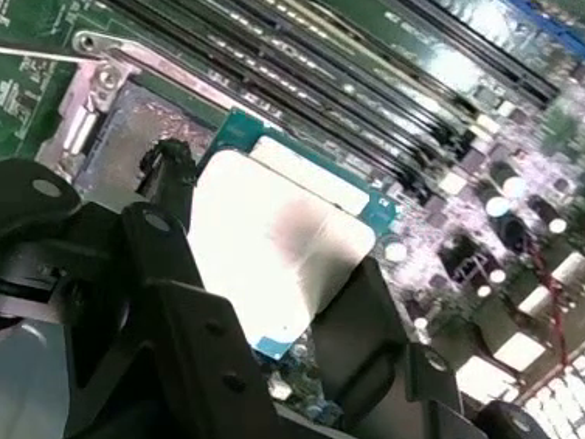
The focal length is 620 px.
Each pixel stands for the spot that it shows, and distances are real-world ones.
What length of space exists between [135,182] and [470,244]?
0.444 feet

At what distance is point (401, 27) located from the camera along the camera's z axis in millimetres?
218

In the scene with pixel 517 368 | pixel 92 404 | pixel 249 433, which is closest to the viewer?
pixel 249 433

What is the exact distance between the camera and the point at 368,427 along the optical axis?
0.113 meters

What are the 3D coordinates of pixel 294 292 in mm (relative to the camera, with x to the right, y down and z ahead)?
(0, 18, 149)

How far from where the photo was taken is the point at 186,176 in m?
0.134

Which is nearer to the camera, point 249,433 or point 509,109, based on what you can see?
point 249,433

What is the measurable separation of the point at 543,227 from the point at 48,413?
0.209 meters

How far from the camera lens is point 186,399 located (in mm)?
71

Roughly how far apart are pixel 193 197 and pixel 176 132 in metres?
0.097

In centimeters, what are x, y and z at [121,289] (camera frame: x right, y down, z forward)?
(-2.8, 1.1, 9.8)

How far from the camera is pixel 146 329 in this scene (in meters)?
0.085

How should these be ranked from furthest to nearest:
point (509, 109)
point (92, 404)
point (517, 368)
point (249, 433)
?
point (517, 368)
point (509, 109)
point (92, 404)
point (249, 433)

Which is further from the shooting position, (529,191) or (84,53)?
(529,191)

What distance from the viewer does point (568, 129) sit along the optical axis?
0.790 feet

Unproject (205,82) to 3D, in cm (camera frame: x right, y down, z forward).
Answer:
(-3.1, -4.8, 22.1)

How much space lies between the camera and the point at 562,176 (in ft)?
0.817

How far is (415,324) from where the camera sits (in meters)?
0.262

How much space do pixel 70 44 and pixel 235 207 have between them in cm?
11.6

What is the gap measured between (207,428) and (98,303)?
0.044 m

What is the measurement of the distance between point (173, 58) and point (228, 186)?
3.90 inches

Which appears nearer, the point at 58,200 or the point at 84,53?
the point at 58,200

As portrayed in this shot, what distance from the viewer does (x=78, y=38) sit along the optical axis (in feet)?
0.691
